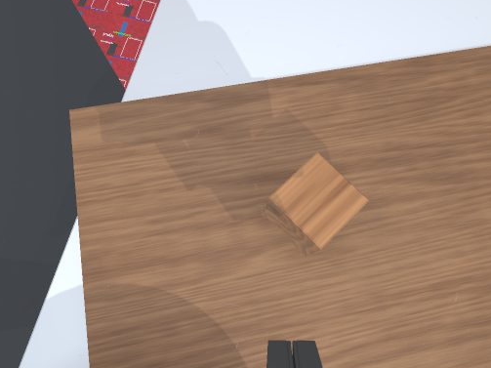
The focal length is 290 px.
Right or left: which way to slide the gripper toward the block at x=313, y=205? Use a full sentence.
In the photo, the block at x=313, y=205 is found to the right of the gripper.
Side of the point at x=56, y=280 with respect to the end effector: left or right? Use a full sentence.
In the photo, the point at x=56, y=280 is found to the left of the gripper.
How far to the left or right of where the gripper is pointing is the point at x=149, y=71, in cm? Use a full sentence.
Measured left/right from the fingertips, the point at x=149, y=71 sits 10.5 cm to the left.
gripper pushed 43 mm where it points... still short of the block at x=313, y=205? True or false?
true
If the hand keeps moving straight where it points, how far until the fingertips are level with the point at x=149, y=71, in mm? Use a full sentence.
Along where the gripper points, the separation between its tips and the point at x=149, y=71 is 152 mm.
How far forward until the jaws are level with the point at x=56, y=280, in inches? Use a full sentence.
Only counting the approach direction, the point at x=56, y=280 is forward of the fingertip plane by 2.4 in.
